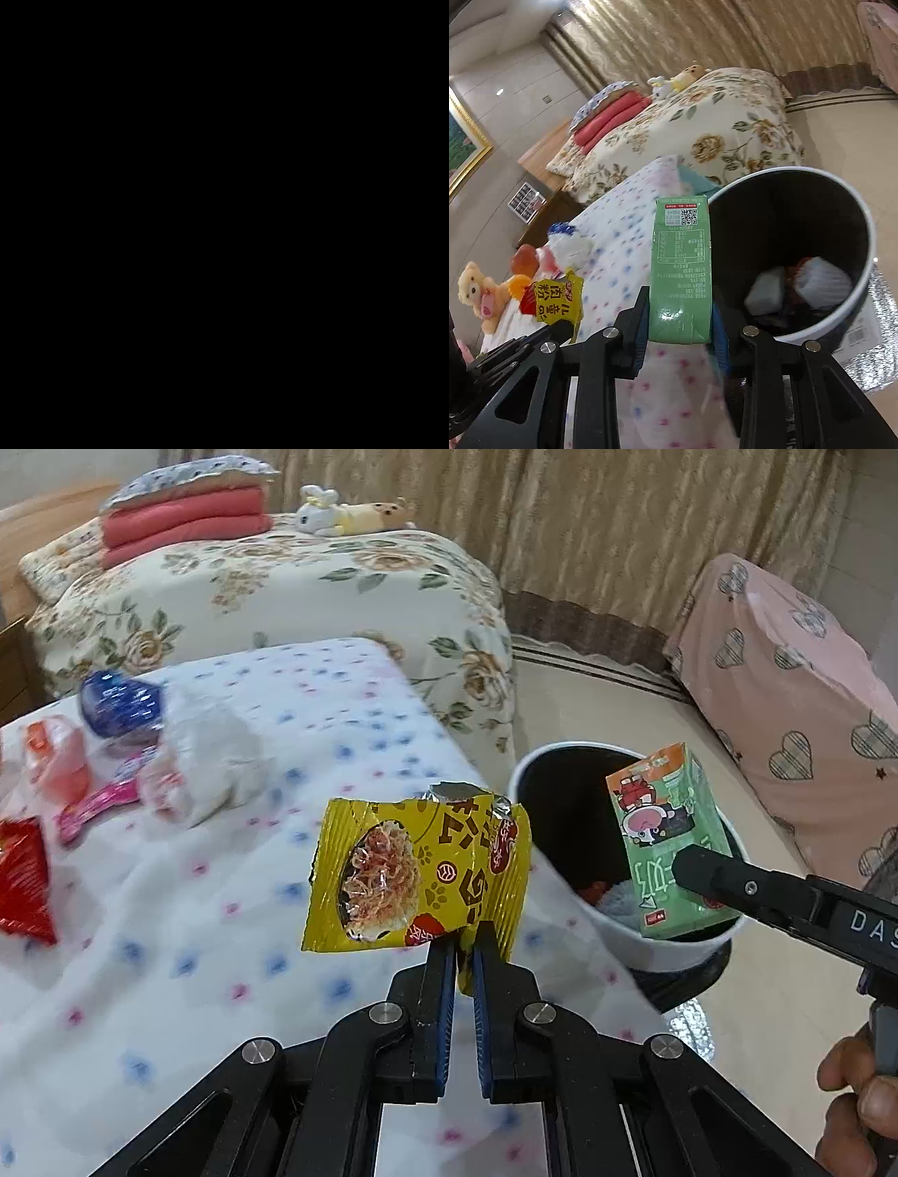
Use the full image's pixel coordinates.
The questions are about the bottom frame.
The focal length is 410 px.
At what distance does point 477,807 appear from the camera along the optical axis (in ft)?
0.372

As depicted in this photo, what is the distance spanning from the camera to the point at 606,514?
1.436 metres

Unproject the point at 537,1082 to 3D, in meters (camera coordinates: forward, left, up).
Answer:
(0.062, -0.016, -0.049)

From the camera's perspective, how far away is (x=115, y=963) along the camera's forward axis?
0.409 ft

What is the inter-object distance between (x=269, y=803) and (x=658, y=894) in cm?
19.5

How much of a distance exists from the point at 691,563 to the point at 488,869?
2219 millimetres

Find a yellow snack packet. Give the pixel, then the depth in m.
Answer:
(411, 874), 0.103 m

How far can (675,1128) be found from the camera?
0.042 metres

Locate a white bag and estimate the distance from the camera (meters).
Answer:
(204, 765), 0.168 meters

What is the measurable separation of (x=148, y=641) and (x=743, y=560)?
2.320 m

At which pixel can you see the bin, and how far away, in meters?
[619,932], 0.196 meters

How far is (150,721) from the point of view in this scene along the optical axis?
0.205 metres

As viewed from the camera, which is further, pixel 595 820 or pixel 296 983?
pixel 595 820

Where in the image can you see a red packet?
[5,891]

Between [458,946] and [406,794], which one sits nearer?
[458,946]

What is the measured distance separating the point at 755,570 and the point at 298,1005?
86.34 inches

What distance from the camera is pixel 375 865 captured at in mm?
104

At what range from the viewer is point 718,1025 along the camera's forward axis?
0.623 meters

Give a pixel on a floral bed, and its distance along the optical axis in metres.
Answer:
[291,584], 0.746 metres

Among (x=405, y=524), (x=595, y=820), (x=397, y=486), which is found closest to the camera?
(x=595, y=820)

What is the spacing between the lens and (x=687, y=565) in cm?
152.1

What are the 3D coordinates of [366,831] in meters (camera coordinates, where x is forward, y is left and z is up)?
(0.106, 0.022, -0.005)

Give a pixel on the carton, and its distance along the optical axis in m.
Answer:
(670,844), 0.159 m
